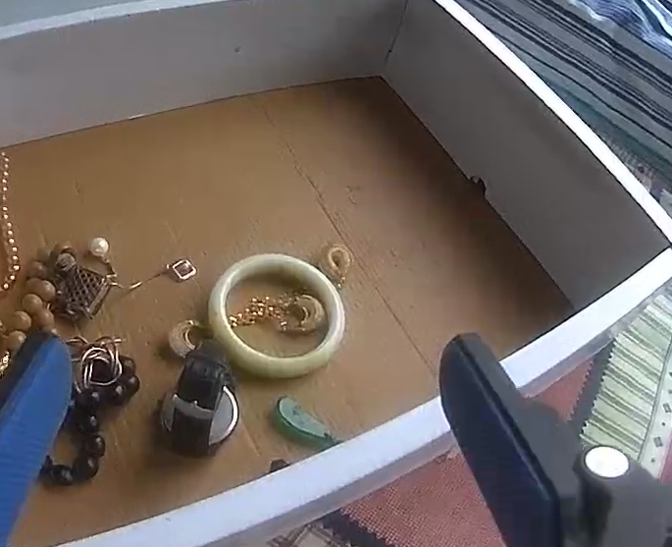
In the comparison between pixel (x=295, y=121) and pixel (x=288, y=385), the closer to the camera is pixel (x=288, y=385).
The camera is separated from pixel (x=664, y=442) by 14.5in.
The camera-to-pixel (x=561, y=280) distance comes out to 16.5in.
